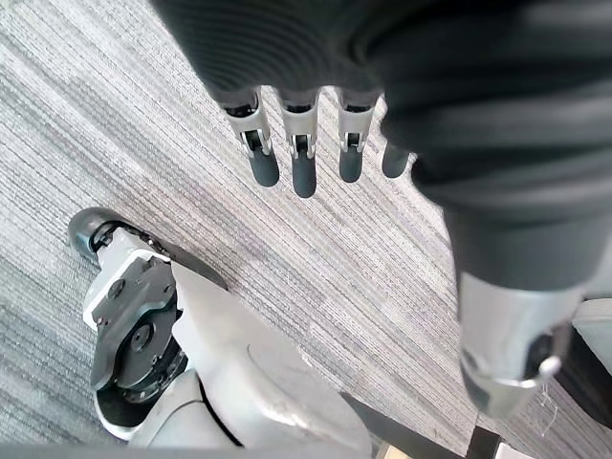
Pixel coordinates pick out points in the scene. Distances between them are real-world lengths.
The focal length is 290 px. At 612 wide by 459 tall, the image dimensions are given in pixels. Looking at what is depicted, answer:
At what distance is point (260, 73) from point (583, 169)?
72 mm

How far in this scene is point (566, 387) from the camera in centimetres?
65.0

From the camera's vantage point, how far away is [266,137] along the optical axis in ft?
0.514

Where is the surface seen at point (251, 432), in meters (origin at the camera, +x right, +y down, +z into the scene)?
(-0.016, 0.049, 0.072)

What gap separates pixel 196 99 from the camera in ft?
1.408

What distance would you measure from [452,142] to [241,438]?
0.270 feet

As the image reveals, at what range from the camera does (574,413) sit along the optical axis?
2.168 feet

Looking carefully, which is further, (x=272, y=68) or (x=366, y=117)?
(x=366, y=117)

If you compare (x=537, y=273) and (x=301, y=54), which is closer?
(x=537, y=273)

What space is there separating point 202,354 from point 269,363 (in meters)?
0.021

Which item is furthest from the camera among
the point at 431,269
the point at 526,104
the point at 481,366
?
the point at 431,269

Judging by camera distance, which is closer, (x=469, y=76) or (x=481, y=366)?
(x=469, y=76)

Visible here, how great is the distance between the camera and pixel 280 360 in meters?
0.092

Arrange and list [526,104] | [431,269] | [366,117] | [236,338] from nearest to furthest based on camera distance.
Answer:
[526,104] → [236,338] → [366,117] → [431,269]

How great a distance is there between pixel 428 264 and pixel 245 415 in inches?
21.54

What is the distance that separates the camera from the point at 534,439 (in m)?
0.588

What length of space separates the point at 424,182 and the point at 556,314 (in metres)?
0.032

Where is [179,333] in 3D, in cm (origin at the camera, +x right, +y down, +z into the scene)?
(-4.6, 3.3, 9.8)

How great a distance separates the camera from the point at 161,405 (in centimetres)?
8.9

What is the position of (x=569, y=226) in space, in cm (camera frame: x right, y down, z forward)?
(3.6, -0.2, 4.1)

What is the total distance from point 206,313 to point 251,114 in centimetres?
8.1

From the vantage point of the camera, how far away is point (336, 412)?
8.7cm

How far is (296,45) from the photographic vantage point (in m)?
0.063
